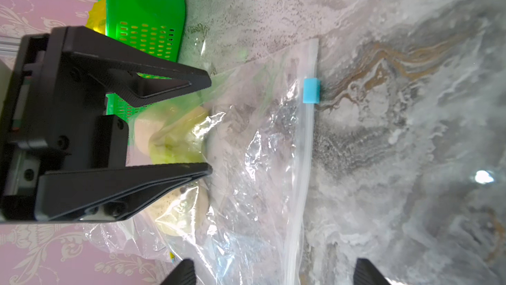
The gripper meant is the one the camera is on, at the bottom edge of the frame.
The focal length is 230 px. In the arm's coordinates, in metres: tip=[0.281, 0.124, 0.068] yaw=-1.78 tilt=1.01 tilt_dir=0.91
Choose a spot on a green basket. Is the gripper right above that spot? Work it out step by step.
Green basket: pixel (145, 5)
Going straight down, the gripper lands at: (361, 234)
Offset right in the image ≈ -0.273 m
Offset up in the image ≈ 0.191 m
Image right, in the arm's axes = (cos(yaw), sin(yaw)) = (cos(-1.78), sin(-1.78)) = (-0.208, -0.978)
Image up, in the arm's axes = (-sin(yaw), cos(yaw)) = (0.978, -0.208)
Move = offset right × image right + offset up × image up = -0.273 × (-0.208, -0.978) + 0.191 × (0.978, -0.208) = (0.244, 0.227) m
Goal = tip + move = (0.281, 0.124) + (0.244, 0.227) = (0.525, 0.351) m
Length of the move = √(0.244² + 0.227²) = 0.333 m
Lined up (within 0.02 m)? 0.333 ≥ 0.02, so no
